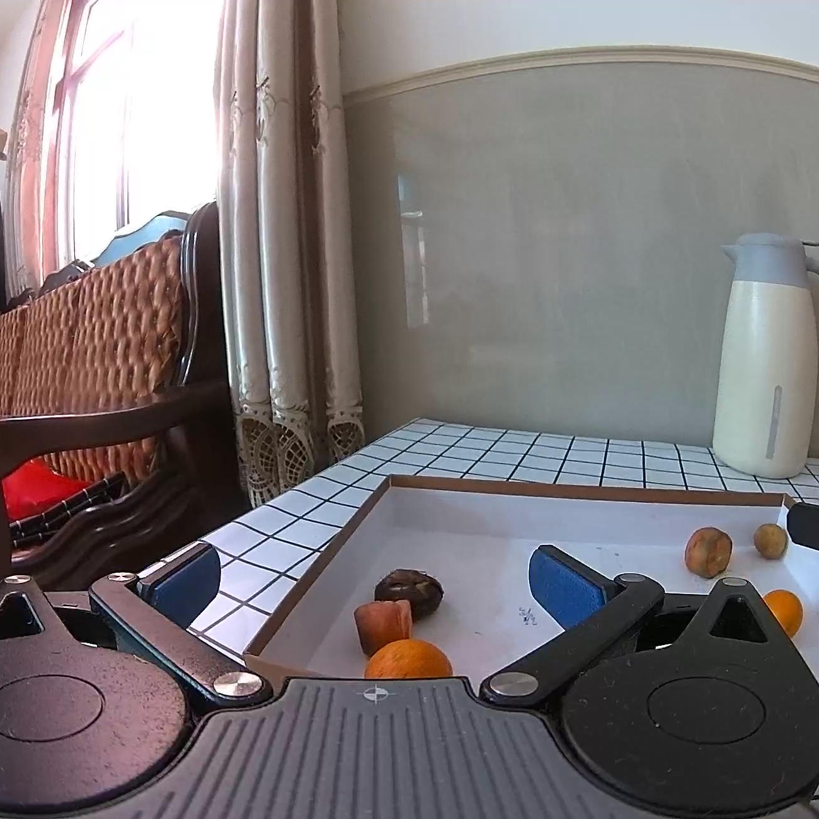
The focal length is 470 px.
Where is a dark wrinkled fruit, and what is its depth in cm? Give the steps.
Position in the image: (409, 593)
Edge pixels: (383, 577), (438, 606)
Size in pixels = sqrt((438 - 383)^2 + (606 - 577)^2) = 62 px
Actual size: about 3.7 cm
Depth = focal length * actual size / size in pixels = 470 * 3.7 / 62 = 28.0 cm
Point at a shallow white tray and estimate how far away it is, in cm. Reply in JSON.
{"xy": [503, 504], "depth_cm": 34.8}
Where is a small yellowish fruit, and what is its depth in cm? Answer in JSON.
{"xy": [770, 540], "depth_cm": 26.0}
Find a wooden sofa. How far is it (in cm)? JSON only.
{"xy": [61, 391], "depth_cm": 101.2}
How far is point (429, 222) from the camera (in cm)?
66.6
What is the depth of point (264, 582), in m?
0.32
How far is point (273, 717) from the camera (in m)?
0.05
